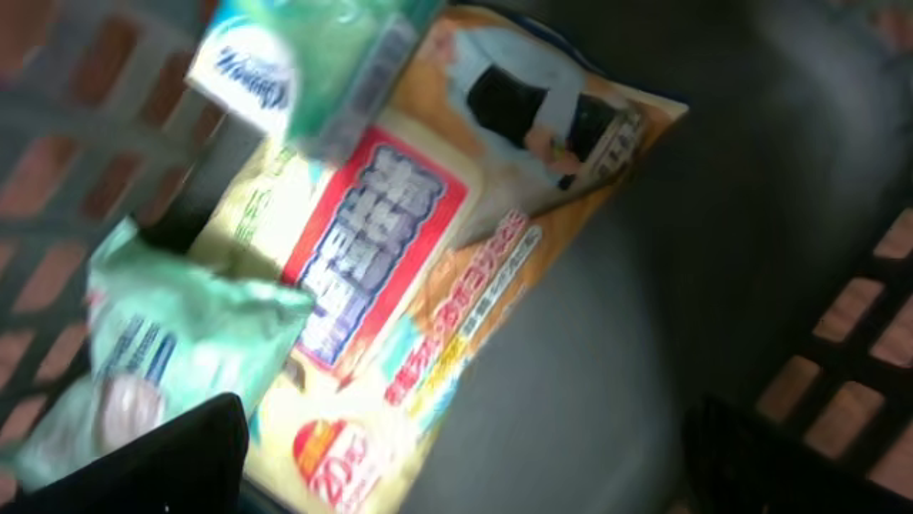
Which half of the picture would contain the green pack at 157,329, right or left, after a flip that keeps the left and right edges where they are?
a: right b: left
b

If I stand where the camera is, which way do I move my hand to go from the green pack at 157,329 to the yellow pack at 471,271, left or right?
a: right b: left
a

Looking at the front of a transparency of this image, is the green-and-white pack at 286,57 on the left or right of the yellow pack at 471,271?
a: left b: right
a

